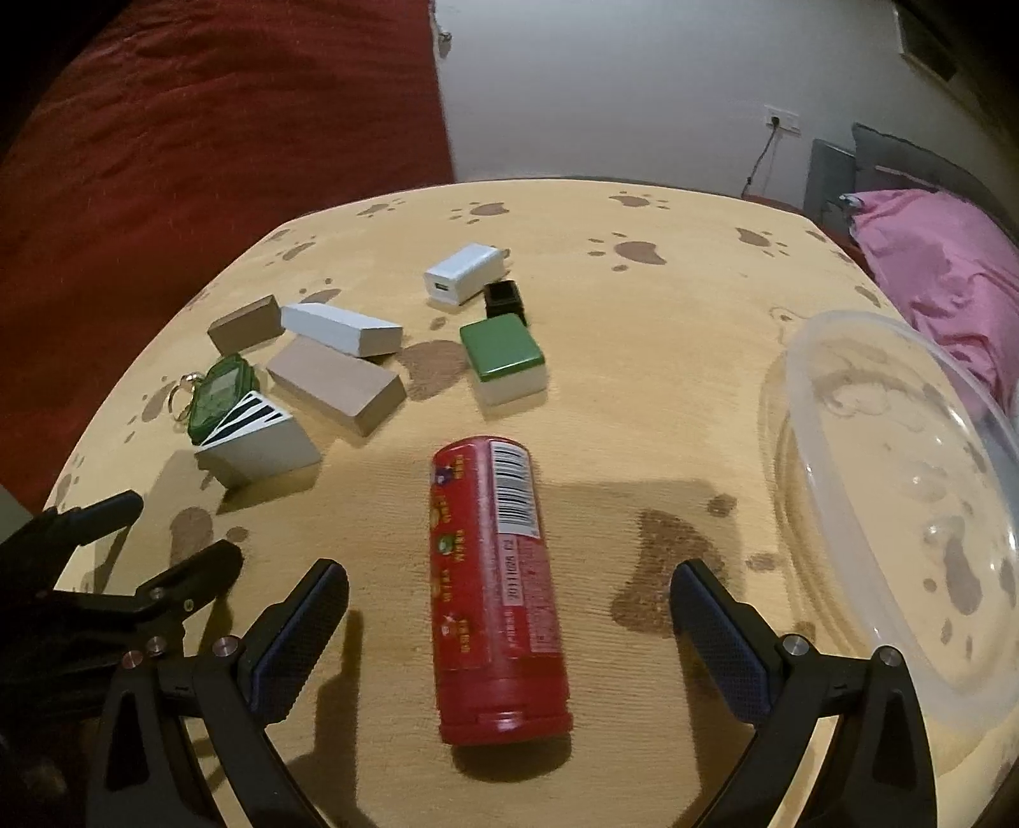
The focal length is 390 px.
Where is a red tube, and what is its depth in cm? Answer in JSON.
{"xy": [497, 645], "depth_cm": 8.5}
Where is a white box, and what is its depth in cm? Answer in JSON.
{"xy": [454, 280], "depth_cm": 20.9}
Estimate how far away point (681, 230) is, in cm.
28.1
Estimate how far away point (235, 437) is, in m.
0.135
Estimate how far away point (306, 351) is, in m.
0.190
